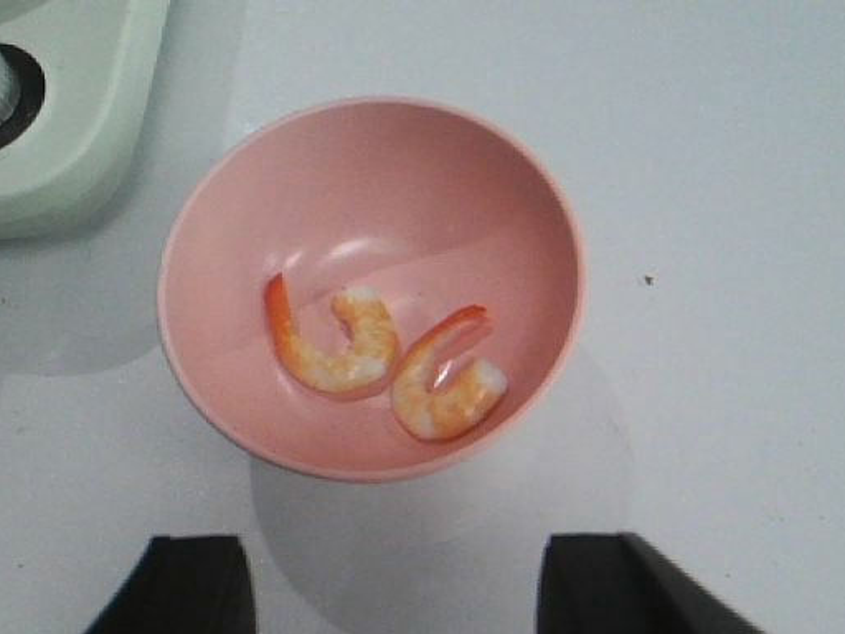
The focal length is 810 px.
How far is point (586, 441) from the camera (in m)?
0.292
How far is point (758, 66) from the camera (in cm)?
34.8
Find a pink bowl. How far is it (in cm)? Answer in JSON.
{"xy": [401, 197], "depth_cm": 30.8}
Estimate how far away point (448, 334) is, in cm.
29.8
